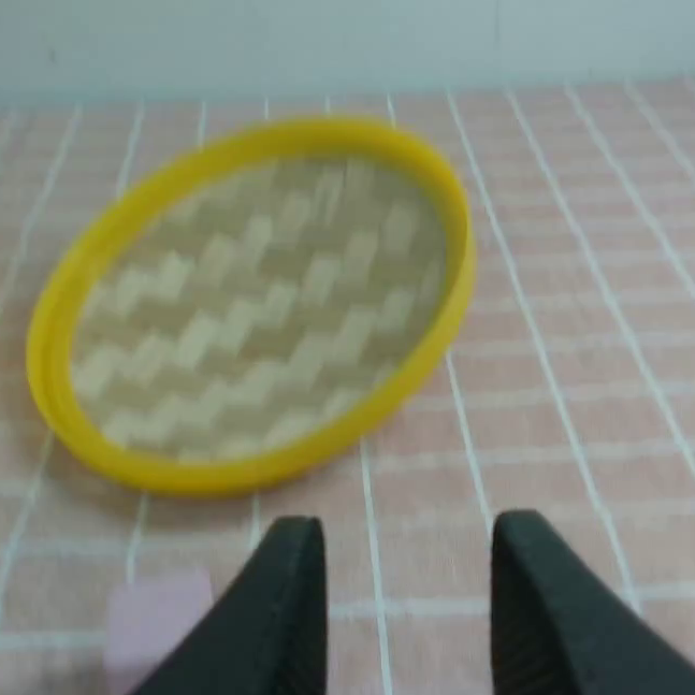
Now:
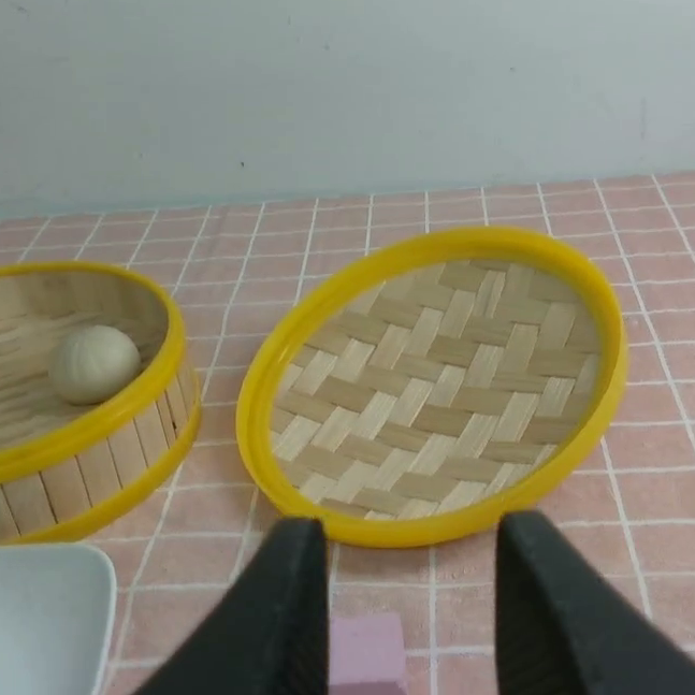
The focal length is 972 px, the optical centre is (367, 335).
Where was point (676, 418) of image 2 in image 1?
[528, 342]
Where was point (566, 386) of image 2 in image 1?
[408, 298]
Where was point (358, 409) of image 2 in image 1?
[175, 333]
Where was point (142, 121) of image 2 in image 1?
out of view
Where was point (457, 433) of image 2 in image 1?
[286, 357]
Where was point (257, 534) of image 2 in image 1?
[48, 485]
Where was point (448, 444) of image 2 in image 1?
[276, 370]
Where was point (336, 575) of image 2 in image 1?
[141, 531]
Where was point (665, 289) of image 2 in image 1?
[518, 206]
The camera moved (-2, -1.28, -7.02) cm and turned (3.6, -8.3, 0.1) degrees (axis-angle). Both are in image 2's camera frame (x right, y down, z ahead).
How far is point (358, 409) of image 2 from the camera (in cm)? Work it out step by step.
Match in image 1: (175, 333)
Lens distortion: small
Corrected for the turn = (175, 333) rotated by (-3.6, 8.3, -0.1) degrees = (318, 394)
Disparity in x = 318 − 358 = -40 px
Pixels from centre = 318 − 367 = -49 px
Depth = (focal length × move right − pixels from centre × move ahead) / disparity = (972 × (-2) − (-49) × (-7.02)) / (-40) = (-1944 − 343.98) / (-40) = -2287.98 / (-40) = 57.2 cm
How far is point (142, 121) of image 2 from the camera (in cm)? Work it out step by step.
Match in image 1: out of view, so can't triangulate
Depth by eye ≈ 83.9 cm
